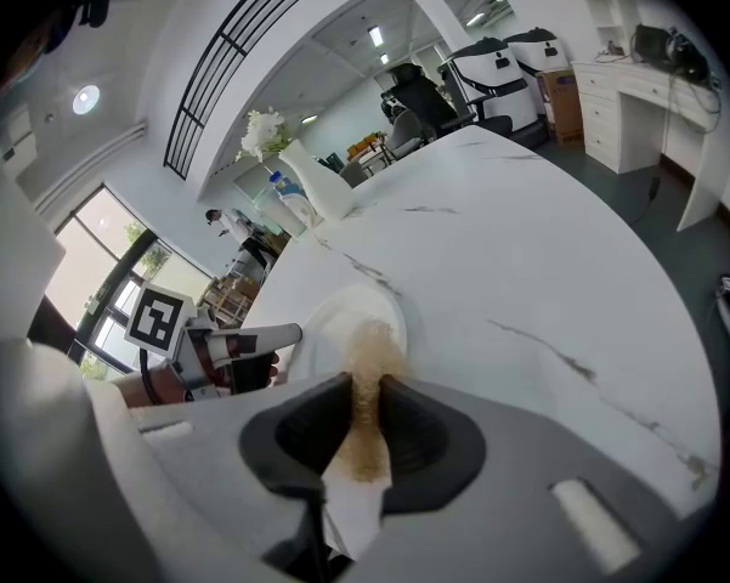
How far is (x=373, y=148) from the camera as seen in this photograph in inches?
91.08

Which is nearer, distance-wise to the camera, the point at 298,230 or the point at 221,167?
the point at 298,230

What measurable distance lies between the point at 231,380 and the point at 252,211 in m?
5.246

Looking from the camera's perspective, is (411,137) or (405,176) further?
(411,137)

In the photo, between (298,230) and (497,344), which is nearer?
(497,344)

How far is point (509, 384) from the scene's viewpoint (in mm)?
87

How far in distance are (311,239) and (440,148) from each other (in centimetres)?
40.3

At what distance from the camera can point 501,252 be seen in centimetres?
13.7

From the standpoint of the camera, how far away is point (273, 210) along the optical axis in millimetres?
529

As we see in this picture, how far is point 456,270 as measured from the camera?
0.158 meters

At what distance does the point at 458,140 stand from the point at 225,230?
4.428 meters

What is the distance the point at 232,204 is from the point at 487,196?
5.290 m

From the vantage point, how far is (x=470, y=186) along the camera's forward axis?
20.9 cm

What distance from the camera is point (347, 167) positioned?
70.6cm

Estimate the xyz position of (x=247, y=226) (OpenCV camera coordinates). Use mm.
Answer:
(-2227, -1205, 2992)

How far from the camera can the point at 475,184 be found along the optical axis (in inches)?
8.09

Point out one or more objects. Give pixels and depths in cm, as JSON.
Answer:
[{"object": "tan scrubbing sponge", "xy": [366, 380], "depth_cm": 9.9}, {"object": "plate", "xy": [339, 320], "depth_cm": 21.6}]

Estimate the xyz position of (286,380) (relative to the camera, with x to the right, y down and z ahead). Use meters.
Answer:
(-0.102, 0.116, 0.215)
